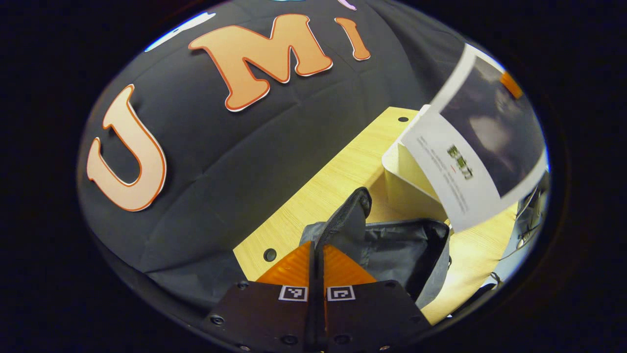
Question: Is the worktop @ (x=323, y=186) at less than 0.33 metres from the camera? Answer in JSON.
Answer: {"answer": false}

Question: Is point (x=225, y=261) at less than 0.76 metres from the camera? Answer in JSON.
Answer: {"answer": true}

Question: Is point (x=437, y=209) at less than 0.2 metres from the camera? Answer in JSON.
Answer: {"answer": false}

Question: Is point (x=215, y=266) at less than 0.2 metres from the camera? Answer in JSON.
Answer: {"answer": false}

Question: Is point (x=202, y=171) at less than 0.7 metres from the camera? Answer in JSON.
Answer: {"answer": true}

